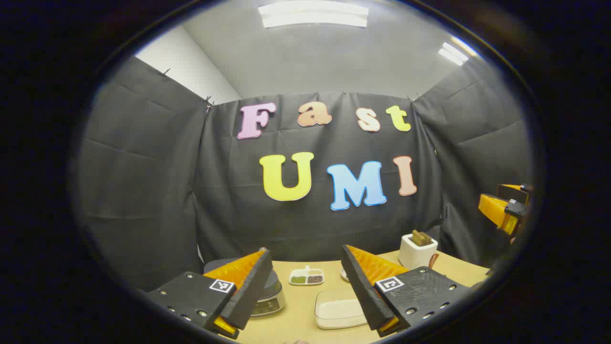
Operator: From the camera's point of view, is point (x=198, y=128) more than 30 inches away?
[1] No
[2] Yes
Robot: [2]
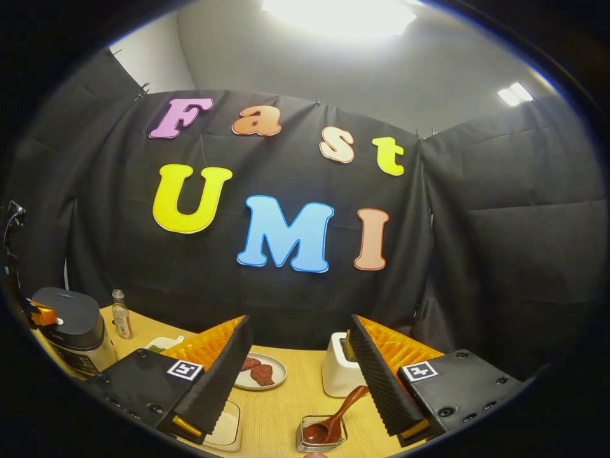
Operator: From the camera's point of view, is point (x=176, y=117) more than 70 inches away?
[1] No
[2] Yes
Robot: [1]
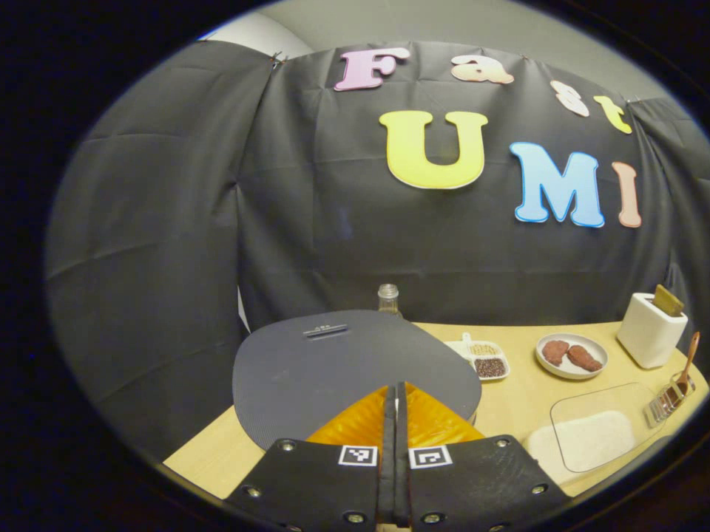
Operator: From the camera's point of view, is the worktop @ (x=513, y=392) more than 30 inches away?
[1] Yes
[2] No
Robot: [2]
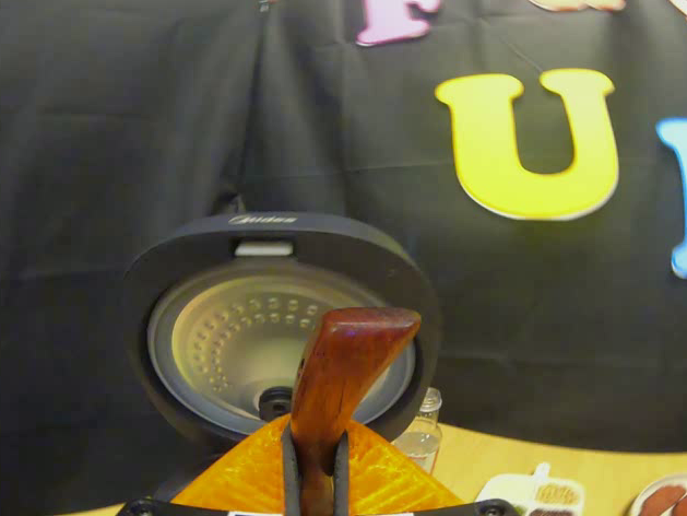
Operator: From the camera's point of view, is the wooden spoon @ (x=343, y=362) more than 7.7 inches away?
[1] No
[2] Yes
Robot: [1]
